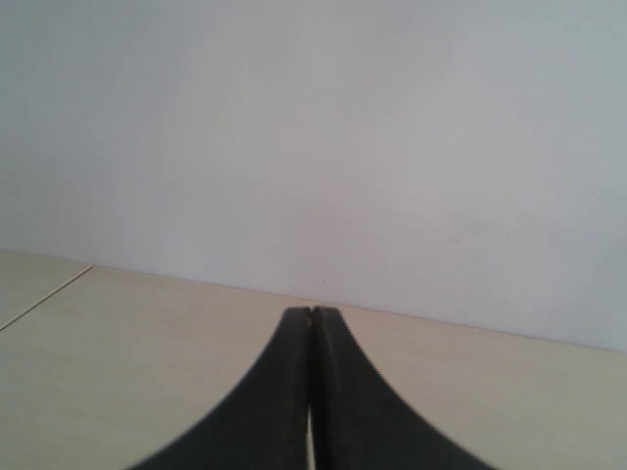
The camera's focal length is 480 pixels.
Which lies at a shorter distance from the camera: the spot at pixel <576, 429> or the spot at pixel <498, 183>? the spot at pixel <576, 429>
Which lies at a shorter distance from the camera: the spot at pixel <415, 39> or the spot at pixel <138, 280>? the spot at pixel <415, 39>
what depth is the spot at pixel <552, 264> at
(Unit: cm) 65.5 centimetres
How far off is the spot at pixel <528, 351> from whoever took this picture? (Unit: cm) 65.9 centimetres
